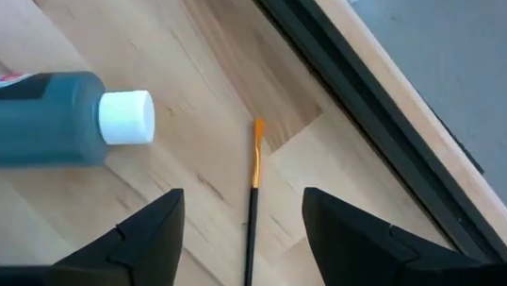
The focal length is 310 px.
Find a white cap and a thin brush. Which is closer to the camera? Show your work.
White cap: at (127, 117), depth ≈ 15.2 cm
Thin brush: at (252, 221), depth ≈ 19.3 cm
Comparison: 15.2 < 19.3
Closer: white cap
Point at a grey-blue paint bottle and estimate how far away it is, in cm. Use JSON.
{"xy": [17, 117], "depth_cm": 14.2}
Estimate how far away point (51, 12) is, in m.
0.180
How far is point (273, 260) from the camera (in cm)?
19.7
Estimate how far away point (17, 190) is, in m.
0.192
